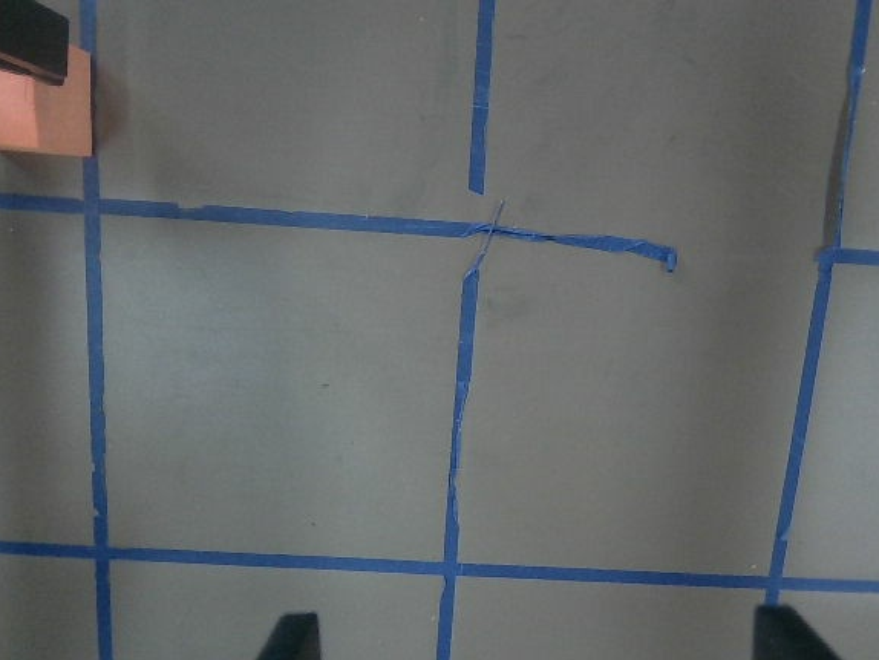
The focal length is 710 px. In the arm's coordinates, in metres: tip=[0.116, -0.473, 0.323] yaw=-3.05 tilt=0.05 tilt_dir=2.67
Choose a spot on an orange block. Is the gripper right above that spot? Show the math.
Orange block: at (32, 115)
Where the gripper would land: (480, 392)
Gap right in the image ≈ -0.242 m
Gap up in the image ≈ 0.172 m
Image right, in the arm's axes = (cos(yaw), sin(yaw)) = (cos(-3.05), sin(-3.05)) = (-0.996, -0.091)
Image up, in the arm's axes = (-sin(yaw), cos(yaw)) = (0.091, -0.996)
Move = gap right × image right + gap up × image up = -0.242 × (-0.996, -0.091) + 0.172 × (0.091, -0.996) = (0.257, -0.149) m
New position = tip + move = (0.116, -0.473) + (0.257, -0.149) = (0.373, -0.622) m
Length of the move = √(0.257² + (-0.149)²) = 0.297 m
Lined up (within 0.02 m)? 0.297 ≥ 0.02, so no
